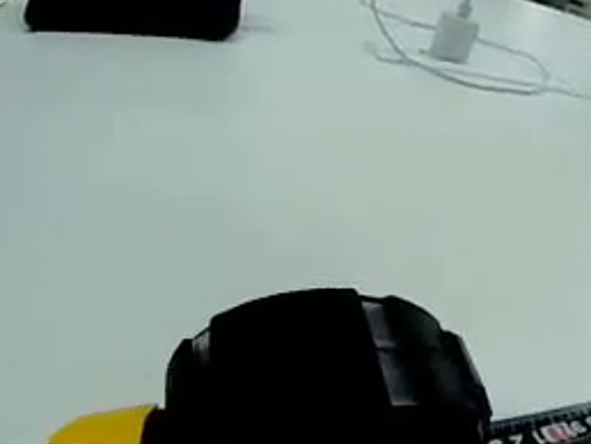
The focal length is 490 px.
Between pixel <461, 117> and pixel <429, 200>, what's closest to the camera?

Pixel <429, 200>

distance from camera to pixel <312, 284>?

23.1 cm

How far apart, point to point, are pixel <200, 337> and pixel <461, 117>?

34.7 cm

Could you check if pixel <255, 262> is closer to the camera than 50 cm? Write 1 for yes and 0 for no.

1

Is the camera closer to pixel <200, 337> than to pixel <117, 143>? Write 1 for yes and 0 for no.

1

